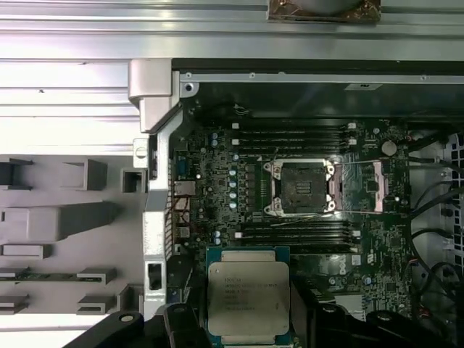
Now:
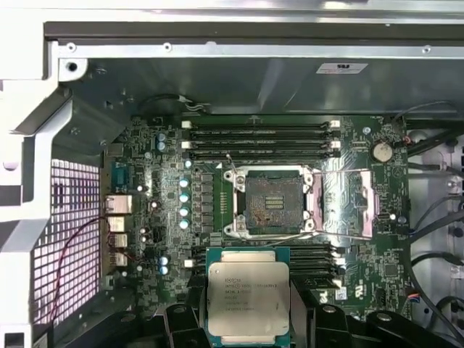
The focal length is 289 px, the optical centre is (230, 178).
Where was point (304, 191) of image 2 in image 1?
[327, 179]
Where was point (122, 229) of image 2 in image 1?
[187, 208]
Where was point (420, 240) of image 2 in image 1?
[418, 218]
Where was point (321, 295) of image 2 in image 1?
[340, 262]
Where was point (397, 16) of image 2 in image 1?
[405, 55]
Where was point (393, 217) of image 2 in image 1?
[397, 199]
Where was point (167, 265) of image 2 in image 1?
[219, 237]
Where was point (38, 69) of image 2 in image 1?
[167, 89]
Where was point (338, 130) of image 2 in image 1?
[354, 130]
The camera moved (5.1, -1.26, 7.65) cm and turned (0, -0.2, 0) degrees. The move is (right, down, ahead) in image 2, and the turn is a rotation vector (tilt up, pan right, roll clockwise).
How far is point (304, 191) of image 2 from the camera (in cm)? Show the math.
In image 1: (327, 179)
Lens distortion: small
Corrected for the turn = (327, 179) rotated by (0, 0.2, 0) degrees = (328, 179)
Disparity in x = 328 − 304 = 24 px
Pixels from centre = 328 − 230 = 98 px
Depth = (focal length × move right − pixels from centre × move ahead) / disparity = (289 × 5.1 − 98 × 7.65) / 24 = (1473.9 − 749.7) / 24 = 724.2 / 24 = 30.2 cm
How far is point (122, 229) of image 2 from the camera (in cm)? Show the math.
In image 1: (187, 208)
Lens distortion: small
Corrected for the turn = (187, 208) rotated by (0, 0.2, 0) degrees = (188, 208)
Disparity in x = 188 − 122 = 66 px
Pixels from centre = 188 − 230 = -42 px
Depth = (focal length × move right − pixels from centre × move ahead) / disparity = (289 × 5.1 − (-42) × 7.65) / 66 = (1473.9 − (-321.3)) / 66 = 1795.2 / 66 = 27.2 cm
